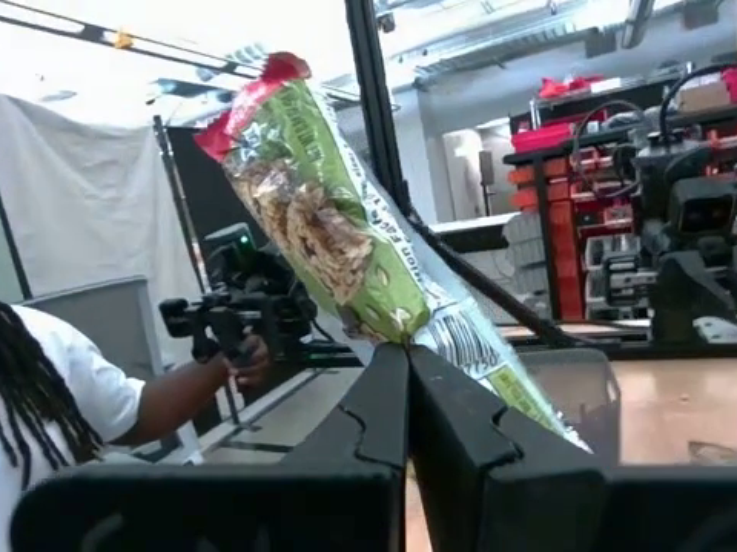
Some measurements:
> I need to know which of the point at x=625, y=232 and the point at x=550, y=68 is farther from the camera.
The point at x=550, y=68
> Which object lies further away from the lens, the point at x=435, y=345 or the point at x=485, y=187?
The point at x=485, y=187
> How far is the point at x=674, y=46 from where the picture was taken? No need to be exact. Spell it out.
Three hundred eighty-six centimetres
